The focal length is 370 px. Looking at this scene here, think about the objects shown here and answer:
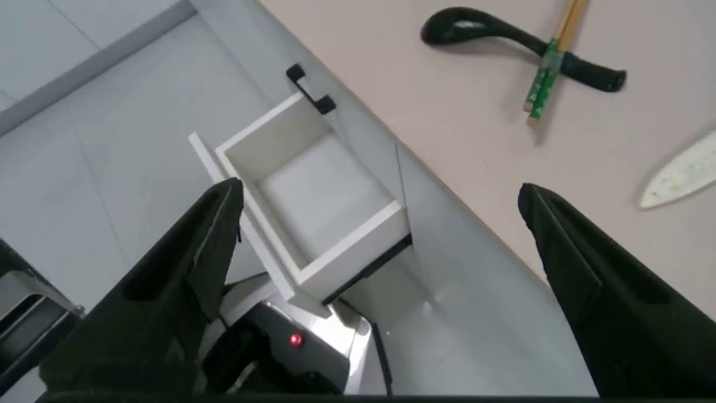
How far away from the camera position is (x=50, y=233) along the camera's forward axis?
138.0cm

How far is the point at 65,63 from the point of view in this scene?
4.968 ft

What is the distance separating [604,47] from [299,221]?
570mm

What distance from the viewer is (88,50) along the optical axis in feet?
4.983

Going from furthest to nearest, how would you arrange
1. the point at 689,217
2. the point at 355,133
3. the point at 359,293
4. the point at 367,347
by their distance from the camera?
1. the point at 359,293
2. the point at 367,347
3. the point at 355,133
4. the point at 689,217

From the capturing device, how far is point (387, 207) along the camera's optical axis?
0.605 meters

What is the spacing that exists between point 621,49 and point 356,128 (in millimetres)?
284

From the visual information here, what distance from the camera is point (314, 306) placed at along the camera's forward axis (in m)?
0.643

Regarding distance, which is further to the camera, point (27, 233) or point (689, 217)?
point (27, 233)

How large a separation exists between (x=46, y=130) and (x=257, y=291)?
1441mm

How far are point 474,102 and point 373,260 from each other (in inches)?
17.24

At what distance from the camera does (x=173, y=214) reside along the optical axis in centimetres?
127.6

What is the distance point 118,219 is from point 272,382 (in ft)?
2.988

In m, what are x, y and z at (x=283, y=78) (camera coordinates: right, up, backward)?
(-0.141, 0.233, -0.711)

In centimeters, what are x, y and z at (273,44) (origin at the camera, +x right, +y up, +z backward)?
(-13.1, 24.5, -57.9)

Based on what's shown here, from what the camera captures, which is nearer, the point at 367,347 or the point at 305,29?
the point at 305,29

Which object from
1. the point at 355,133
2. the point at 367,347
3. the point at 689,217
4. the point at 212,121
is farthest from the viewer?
the point at 212,121

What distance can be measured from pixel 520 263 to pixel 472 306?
37.1 centimetres

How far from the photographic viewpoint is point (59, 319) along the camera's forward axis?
411 mm

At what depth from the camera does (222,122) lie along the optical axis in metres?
1.375

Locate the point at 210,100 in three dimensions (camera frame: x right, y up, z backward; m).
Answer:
(-0.570, 0.388, -1.432)

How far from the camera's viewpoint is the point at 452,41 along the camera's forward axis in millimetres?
338

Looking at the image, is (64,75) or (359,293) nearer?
(359,293)
